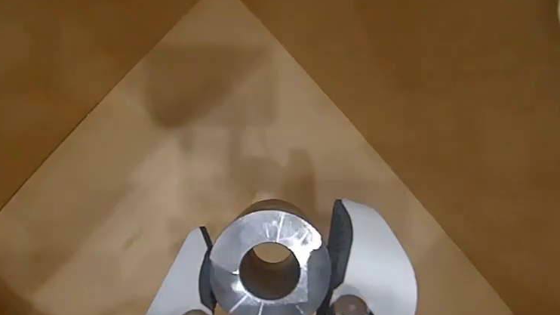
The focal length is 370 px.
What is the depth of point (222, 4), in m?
0.196
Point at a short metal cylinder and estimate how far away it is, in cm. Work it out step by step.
Position in the image: (303, 291)
Edges: (228, 227), (314, 313)
Size in pixels = sqrt((314 - 228)^2 + (313 - 227)^2) = 122 px
Real size ≈ 3.7 cm
Depth = focal length * real size / size in pixels = 370 * 3.7 / 122 = 11.2 cm
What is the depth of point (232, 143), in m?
0.208
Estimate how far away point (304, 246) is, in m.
0.110
